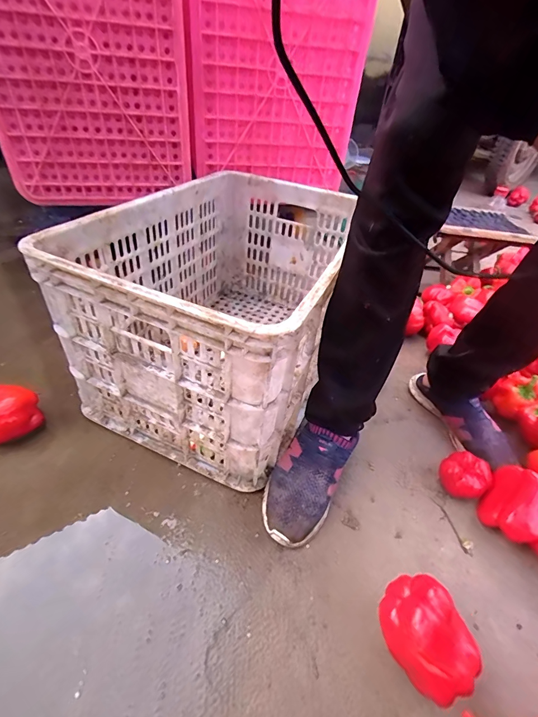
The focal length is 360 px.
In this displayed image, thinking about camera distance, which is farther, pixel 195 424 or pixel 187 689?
pixel 195 424

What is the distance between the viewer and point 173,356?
1.319 feet

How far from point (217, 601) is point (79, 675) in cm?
14.5

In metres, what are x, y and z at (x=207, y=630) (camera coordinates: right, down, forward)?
(-0.066, 0.295, 0.388)

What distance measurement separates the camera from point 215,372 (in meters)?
0.401

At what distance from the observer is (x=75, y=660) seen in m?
0.365

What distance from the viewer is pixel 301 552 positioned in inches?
18.01

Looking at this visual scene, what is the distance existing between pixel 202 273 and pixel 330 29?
54.3 centimetres

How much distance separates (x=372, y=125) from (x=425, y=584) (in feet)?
2.922

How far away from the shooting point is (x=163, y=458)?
1.789 ft

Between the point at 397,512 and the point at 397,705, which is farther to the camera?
the point at 397,512

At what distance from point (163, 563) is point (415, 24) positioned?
107.0cm

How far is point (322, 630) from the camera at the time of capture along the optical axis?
1.302ft

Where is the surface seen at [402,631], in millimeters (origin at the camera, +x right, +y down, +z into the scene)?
(126, 259, 339)

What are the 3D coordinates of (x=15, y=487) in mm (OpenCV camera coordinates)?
(-357, 182, 504)

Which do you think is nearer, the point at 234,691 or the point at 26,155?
the point at 234,691

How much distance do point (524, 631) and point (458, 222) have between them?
777mm

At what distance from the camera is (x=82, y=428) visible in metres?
0.587

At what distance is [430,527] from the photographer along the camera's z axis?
1.643 ft

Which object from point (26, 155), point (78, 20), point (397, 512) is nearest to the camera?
point (397, 512)

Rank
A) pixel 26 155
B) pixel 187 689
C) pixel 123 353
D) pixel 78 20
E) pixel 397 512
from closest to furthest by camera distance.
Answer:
pixel 187 689 < pixel 123 353 < pixel 397 512 < pixel 78 20 < pixel 26 155

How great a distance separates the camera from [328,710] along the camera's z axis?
34.9cm

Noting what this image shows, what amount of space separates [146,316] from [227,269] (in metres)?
0.532
